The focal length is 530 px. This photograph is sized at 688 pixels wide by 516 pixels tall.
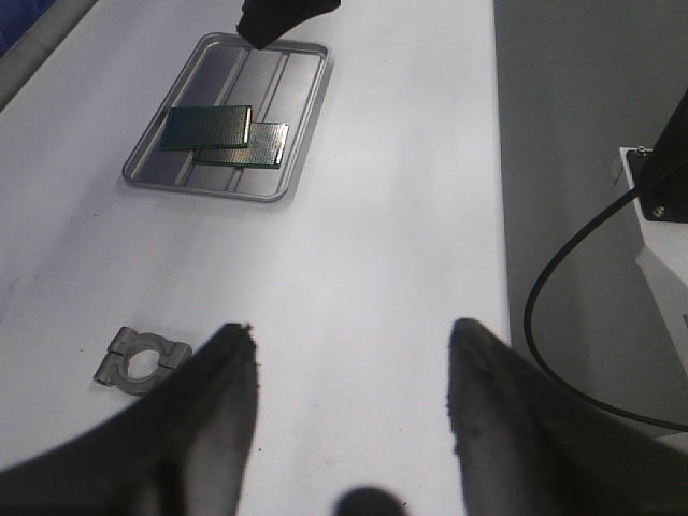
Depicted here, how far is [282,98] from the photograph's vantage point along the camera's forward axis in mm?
538

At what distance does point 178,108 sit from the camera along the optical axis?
1.720 feet

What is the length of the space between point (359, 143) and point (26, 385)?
324mm

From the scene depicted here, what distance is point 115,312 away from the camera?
0.382 meters

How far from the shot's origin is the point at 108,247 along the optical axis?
0.419m

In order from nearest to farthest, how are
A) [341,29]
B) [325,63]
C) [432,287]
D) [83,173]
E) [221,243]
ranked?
1. [432,287]
2. [221,243]
3. [83,173]
4. [325,63]
5. [341,29]

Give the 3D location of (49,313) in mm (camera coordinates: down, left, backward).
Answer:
(57, 212, -382)

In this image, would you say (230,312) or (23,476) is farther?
(230,312)

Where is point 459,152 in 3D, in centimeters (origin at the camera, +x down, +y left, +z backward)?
(-7.5, -10.5, -48.5)

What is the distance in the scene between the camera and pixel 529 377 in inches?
3.64

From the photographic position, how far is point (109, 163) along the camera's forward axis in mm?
481

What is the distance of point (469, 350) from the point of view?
108 millimetres

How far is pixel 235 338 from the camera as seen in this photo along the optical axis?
0.355ft

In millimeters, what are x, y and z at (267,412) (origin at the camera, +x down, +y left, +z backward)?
(113, 49, -335)

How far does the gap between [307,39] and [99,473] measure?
0.602m

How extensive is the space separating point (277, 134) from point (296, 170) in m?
0.049

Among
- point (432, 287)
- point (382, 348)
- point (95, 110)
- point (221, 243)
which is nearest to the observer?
point (382, 348)

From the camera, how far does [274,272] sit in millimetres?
404

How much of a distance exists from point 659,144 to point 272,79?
0.369 meters

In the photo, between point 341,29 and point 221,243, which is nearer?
point 221,243

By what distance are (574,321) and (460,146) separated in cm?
57.3

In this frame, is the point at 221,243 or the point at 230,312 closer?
the point at 230,312

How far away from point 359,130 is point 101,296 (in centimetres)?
26.8
